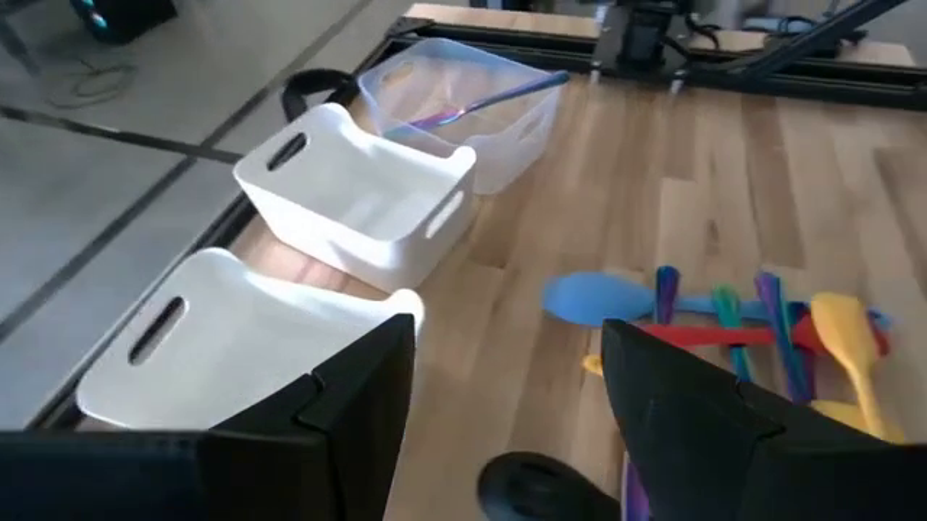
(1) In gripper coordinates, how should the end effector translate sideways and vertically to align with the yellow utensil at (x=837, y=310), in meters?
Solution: 0.270 meters to the right, 0.096 meters down
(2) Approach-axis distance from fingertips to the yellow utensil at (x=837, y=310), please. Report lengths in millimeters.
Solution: 223 millimeters
